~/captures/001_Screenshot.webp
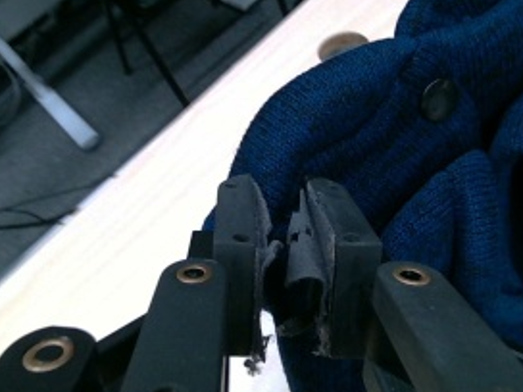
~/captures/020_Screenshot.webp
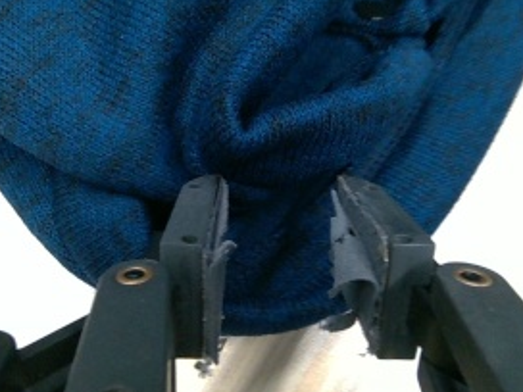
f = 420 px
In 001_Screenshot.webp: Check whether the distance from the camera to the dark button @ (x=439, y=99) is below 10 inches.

Yes

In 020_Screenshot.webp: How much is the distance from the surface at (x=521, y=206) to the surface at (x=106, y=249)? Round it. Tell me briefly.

Close to 5 inches.

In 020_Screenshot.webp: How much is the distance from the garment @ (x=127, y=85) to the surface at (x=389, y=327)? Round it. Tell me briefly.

About 3 inches apart.

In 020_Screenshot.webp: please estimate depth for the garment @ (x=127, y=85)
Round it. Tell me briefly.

Roughly 4 inches from the viewpoint.

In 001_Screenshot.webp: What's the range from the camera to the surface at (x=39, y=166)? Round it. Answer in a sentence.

It's about 55 inches away.

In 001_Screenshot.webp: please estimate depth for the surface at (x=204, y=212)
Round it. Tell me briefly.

14 inches, roughly.

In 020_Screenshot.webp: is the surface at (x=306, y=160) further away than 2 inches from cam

Yes

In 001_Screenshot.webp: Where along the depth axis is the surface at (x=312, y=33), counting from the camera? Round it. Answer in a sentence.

I'd estimate 17 inches.

